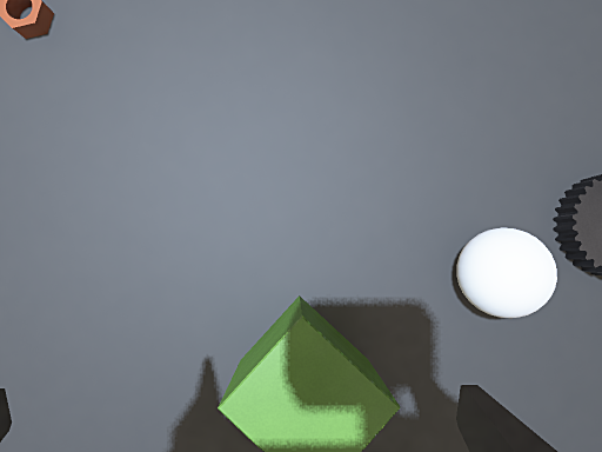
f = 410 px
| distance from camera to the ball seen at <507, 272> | 16.3 centimeters. |
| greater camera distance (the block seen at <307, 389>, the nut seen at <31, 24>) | The nut. |
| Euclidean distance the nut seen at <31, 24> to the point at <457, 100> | 21.2 centimeters. |
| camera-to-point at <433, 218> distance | 20.2 centimeters. |
